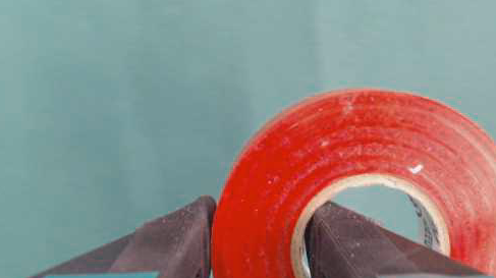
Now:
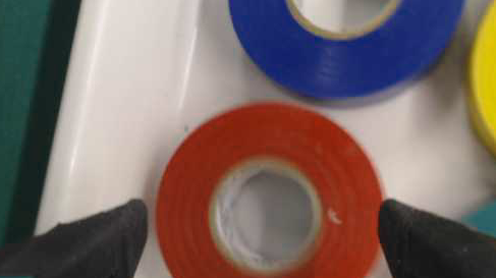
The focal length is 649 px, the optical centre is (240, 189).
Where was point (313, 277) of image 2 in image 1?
out of view
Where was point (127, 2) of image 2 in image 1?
out of view
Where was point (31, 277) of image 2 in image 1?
on the gripper
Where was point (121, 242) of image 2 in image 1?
on the gripper
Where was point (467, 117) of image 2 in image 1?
out of view
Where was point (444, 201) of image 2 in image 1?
out of view
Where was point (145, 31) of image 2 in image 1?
out of view
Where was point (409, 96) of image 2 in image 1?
out of view
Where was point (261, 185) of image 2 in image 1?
out of view
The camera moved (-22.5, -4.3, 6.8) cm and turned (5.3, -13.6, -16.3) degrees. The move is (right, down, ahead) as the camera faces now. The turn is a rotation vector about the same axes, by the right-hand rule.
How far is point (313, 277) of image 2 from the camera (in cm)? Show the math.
Same point in image 1: out of view, so can't triangulate
Estimated depth ≈ 19.4 cm
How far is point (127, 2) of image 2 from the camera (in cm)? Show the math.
Same point in image 1: out of view, so can't triangulate
Estimated depth ≈ 20.6 cm
